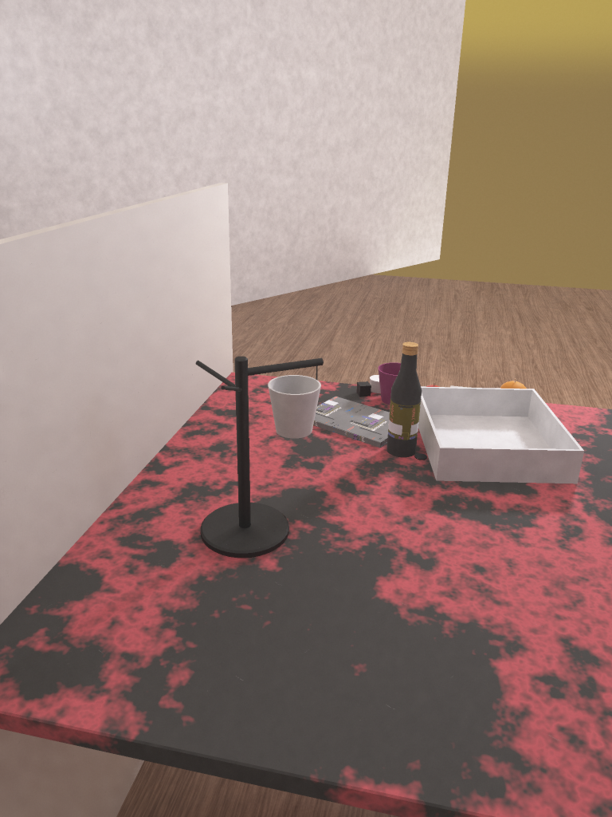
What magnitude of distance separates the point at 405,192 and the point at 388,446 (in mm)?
5069

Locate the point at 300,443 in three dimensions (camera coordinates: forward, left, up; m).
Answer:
(1.381, 0.013, -0.073)

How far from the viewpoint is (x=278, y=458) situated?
51.89 inches

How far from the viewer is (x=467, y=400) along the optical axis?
4.932ft

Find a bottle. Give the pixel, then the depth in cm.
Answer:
(405, 405), 128.5 cm

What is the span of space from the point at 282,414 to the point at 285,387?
0.065m

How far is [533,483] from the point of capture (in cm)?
124.4

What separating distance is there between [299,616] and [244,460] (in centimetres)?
25.1

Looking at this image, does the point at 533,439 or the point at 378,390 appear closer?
the point at 533,439

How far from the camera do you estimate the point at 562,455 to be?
1.223 meters

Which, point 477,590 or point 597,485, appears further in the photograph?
point 597,485

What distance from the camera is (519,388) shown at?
1495 mm

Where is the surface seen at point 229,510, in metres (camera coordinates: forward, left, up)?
(1.116, 0.131, -0.173)

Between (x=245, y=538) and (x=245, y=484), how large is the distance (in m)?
0.087

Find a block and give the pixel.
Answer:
(363, 388)

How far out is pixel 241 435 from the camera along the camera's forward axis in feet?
3.278

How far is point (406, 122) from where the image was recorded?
18.565 ft

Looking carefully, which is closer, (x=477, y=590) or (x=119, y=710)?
(x=119, y=710)

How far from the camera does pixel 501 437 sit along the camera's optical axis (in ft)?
4.647
